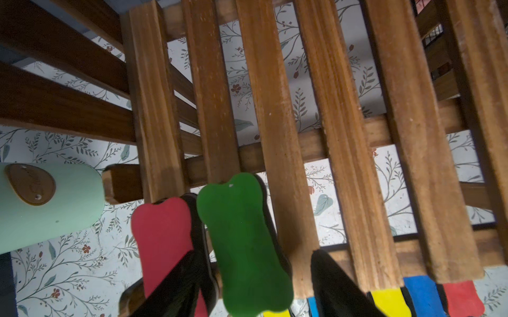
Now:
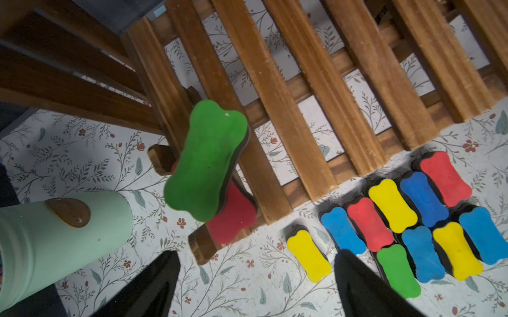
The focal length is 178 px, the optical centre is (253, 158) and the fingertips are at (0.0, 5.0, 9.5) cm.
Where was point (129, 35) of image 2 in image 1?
[130, 16]
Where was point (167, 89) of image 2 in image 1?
[155, 96]
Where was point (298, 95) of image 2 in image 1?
[309, 155]
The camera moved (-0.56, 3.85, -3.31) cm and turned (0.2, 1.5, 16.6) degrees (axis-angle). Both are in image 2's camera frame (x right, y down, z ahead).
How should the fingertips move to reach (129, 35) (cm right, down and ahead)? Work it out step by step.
Same point in image 1: (130, 16)
Lens distortion: small
With the camera's turn undone = (130, 16) rotated by (-0.2, -1.5, -16.6) degrees = (87, 56)
Parallax in x = 87 - 129 = -42 px
Pixels from centre = 87 - 253 = -166 px
Depth = (focal length * move right - pixels from centre * move ahead) / parallax = (178 * (-0.56) - (-166) * (-3.31)) / (-42) = (-99.68 - 549.46) / (-42) = -649.14 / (-42) = 15.5 cm
Right of the camera ≈ -10.9 cm
Down from the camera ≈ -10.1 cm
Offset = (right, down, depth) - fingertips = (-10.9, -10.1, 15.5) - (0.0, 5.0, 9.5) = (-10.9, -15.1, 6.0) cm
Between the fingers? no
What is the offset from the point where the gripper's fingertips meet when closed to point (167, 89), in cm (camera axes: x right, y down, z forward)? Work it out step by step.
Same point in image 1: (155, 96)
Lens distortion: small
With the camera's turn undone = (155, 96) rotated by (-0.2, -1.5, -16.6) degrees = (135, 127)
Parallax in y = 127 - 89 = 38 px
Pixels from centre = 127 - 158 = -31 px
Depth = (focal length * move down - pixels from centre * move ahead) / parallax = (178 * 3.85 - (-31) * (-3.31)) / 38 = (685.3 - 102.61) / 38 = 582.69 / 38 = 15.3 cm
Right of the camera ≈ -7.4 cm
Down from the camera ≈ -5.6 cm
Offset = (right, down, depth) - fingertips = (-7.4, -5.6, 15.3) - (0.0, 5.0, 9.5) = (-7.4, -10.6, 5.8) cm
Between the fingers? no
